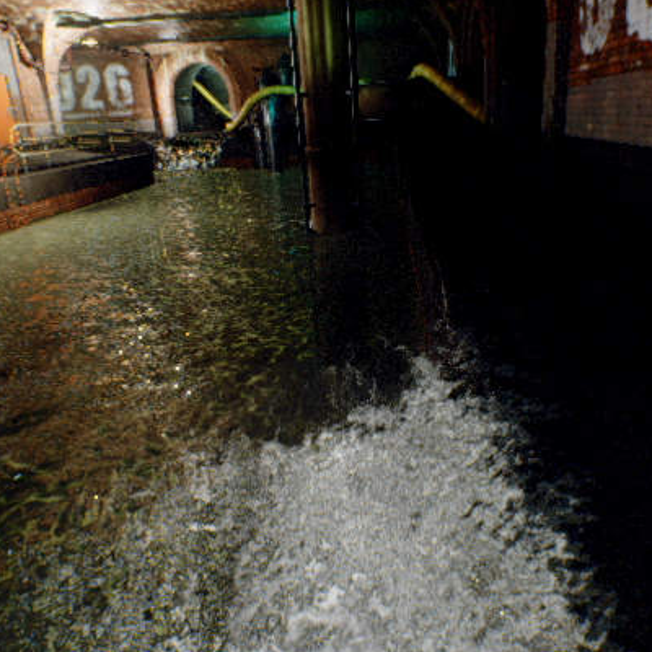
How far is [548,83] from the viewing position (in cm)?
714

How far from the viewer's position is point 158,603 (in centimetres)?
810

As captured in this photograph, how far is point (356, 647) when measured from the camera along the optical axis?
653 centimetres

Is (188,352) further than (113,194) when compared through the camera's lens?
No

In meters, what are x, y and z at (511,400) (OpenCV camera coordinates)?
(0.81, 0.31, 2.27)

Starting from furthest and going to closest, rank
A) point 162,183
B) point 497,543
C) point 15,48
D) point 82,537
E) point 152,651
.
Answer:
point 162,183 → point 15,48 → point 82,537 → point 152,651 → point 497,543

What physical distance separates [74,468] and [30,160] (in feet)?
34.6

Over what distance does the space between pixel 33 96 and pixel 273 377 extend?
41.6 ft

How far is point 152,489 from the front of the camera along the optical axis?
10.1 metres

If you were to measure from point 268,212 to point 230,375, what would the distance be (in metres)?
12.6

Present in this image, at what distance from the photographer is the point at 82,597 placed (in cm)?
835

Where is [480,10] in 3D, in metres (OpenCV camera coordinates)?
(3.52, -7.22, 10.96)

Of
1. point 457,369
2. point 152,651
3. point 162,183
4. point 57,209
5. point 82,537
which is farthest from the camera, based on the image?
point 162,183

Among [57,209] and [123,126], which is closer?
[57,209]

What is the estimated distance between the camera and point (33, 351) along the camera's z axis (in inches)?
554

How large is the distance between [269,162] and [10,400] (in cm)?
1376

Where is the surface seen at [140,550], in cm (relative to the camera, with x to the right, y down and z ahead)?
(-293, 352, 906)

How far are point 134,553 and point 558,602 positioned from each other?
27.8 feet

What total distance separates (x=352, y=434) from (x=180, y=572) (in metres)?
3.75

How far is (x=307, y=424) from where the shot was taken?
1138 cm

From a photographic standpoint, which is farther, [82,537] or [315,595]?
[82,537]

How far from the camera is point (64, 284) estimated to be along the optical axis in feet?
51.0

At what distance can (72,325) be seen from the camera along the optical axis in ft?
51.4
